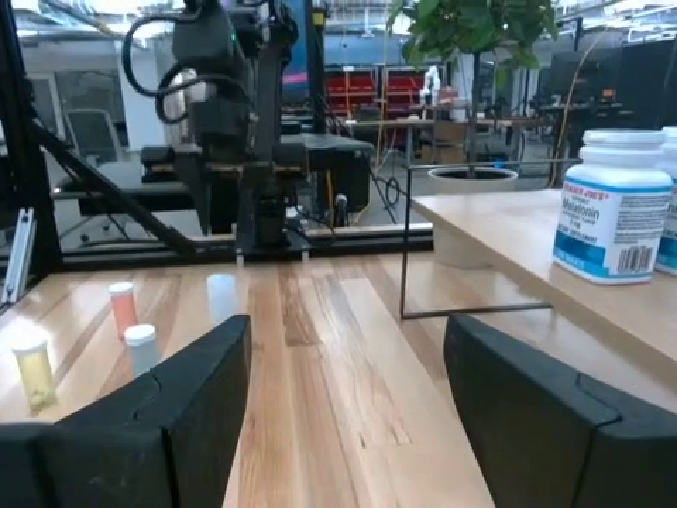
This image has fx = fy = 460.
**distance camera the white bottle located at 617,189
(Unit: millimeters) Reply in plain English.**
The white bottle located at 617,189 sits 241 millimeters from the camera.

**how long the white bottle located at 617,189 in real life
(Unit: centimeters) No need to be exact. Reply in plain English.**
The longest side of the white bottle located at 617,189 is approximately 8 centimeters.

